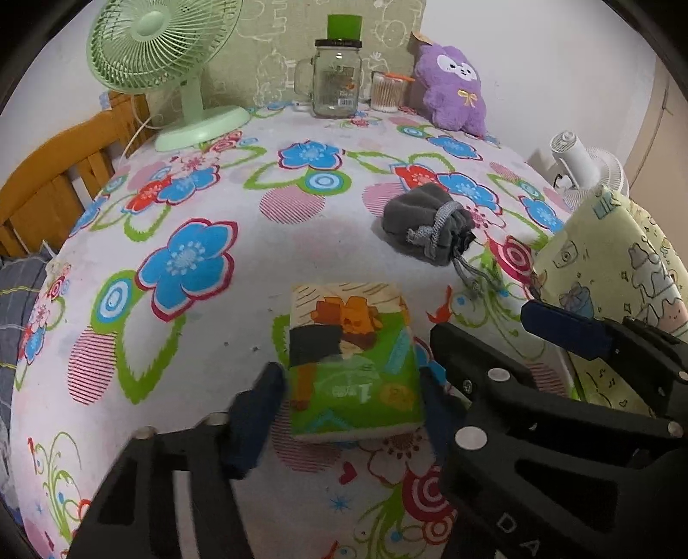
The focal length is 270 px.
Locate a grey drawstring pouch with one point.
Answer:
(430,226)

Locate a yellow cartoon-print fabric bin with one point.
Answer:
(602,275)

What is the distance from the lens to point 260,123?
13.00 inches

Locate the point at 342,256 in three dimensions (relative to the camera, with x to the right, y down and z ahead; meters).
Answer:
(-0.003, -0.028, 0.171)

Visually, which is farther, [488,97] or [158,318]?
[488,97]

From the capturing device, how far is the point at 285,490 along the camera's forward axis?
0.09 m

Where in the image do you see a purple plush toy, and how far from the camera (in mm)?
(454, 88), 327 mm

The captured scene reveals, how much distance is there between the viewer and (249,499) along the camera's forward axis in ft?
0.29

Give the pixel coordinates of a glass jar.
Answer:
[338, 78]

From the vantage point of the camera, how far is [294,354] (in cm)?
10.8

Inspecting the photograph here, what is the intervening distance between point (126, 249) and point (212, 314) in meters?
0.13

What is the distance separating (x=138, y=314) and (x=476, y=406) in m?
0.19

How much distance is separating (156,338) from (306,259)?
0.11 metres

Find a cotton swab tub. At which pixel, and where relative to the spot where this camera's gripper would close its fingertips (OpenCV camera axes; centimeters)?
(387, 90), offset (7.4, -41.5, 23.5)

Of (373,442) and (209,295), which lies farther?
(209,295)

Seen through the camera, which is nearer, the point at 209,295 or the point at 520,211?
the point at 209,295

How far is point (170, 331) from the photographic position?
13.1 cm

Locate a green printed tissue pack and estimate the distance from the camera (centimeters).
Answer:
(353,361), 10.7 centimeters

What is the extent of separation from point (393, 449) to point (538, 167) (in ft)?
3.06

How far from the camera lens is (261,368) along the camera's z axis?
0.410 ft

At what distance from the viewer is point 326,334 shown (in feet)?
0.38

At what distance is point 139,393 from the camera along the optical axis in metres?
0.11

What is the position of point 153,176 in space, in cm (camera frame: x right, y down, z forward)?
(-24.2, -15.5, 23.8)
